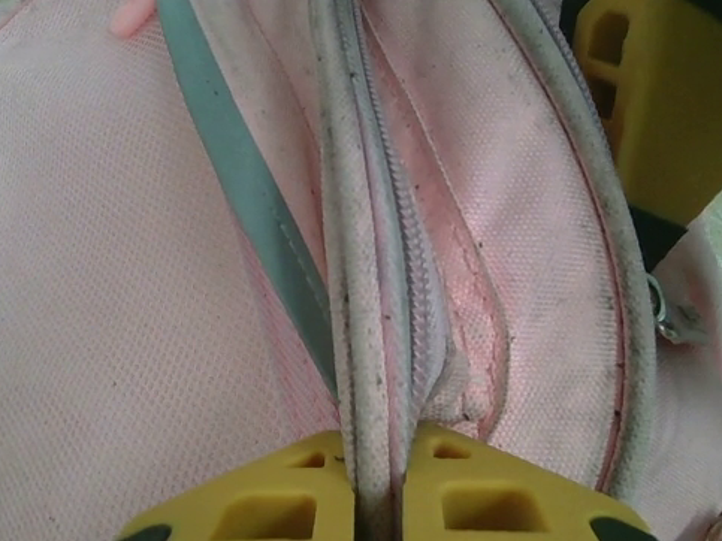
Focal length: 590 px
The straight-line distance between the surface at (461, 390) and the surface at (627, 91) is 2.6 inches.
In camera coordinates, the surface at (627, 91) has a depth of 4.4 inches.
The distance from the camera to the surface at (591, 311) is 3.9 inches.
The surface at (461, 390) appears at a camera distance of 3.8 inches.
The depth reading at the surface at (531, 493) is 2.7 inches.
